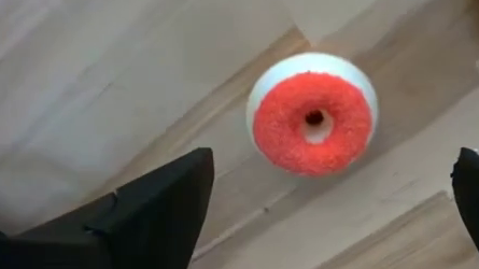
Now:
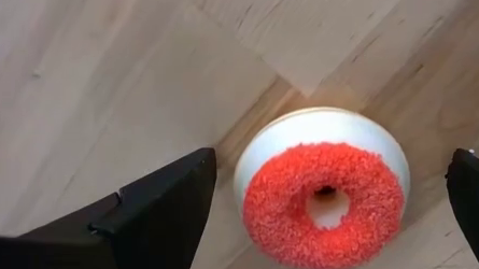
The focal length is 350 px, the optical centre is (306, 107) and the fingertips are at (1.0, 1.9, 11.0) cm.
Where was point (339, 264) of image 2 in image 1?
[318, 169]
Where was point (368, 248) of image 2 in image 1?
[341, 159]
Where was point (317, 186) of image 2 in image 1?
[313, 105]
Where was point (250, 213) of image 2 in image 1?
[260, 119]
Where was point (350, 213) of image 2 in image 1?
[332, 131]
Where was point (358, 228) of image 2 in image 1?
[337, 143]
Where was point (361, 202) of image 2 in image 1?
[342, 123]
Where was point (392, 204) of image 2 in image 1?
[364, 128]
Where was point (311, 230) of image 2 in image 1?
[302, 141]
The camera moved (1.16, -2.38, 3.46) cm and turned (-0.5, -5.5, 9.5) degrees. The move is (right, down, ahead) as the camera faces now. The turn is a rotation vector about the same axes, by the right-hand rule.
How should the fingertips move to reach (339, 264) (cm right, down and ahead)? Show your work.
Match in image 1: (318, 169)
Lens distortion: small
Without the rotation = (318, 169) rotated by (0.5, 5.5, -9.5) degrees = (362, 161)
Parallax in y = 161 - 264 = -103 px
Pixels from centre = 161 - 107 = 54 px
Depth = (focal length * move down - pixels from centre * move ahead) / parallax = (350 * (-2.38) - 54 * 3.46) / (-103) = (-833 - 186.84) / (-103) = -1019.84 / (-103) = 9.9 cm
Right of the camera = (x - centre x) * depth / focal length = (339 - 306) * 9.9 / 350 = 0.9 cm
Down from the camera = (y - centre y) * depth / focal length = (264 - 107) * 9.9 / 350 = 4.4 cm
Offset = (right, down, depth) - fingertips = (0.9, 4.4, 9.9) - (1.0, 1.9, 11.0) = (-0.1, 2.5, -1.1) cm
Is that point where the fingertips would close? no
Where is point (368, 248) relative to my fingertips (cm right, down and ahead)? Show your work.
Match in image 1: (341, 159)
Lens distortion: small
Without the rotation = (341, 159) rotated by (0.5, 5.5, -9.5) degrees = (383, 147)
Parallax in y = 147 - 248 = -101 px
Pixels from centre = 147 - 107 = 40 px
Depth = (focal length * move down - pixels from centre * move ahead) / parallax = (350 * (-2.38) - 40 * 3.46) / (-101) = (-833 - 138.4) / (-101) = -971.4 / (-101) = 9.6 cm
Right of the camera = (x - centre x) * depth / focal length = (368 - 306) * 9.6 / 350 = 1.7 cm
Down from the camera = (y - centre y) * depth / focal length = (248 - 107) * 9.6 / 350 = 3.9 cm
Offset = (right, down, depth) - fingertips = (1.7, 3.9, 9.6) - (1.0, 1.9, 11.0) = (0.7, 2.0, -1.4) cm
Is that point where the fingertips would close? maybe
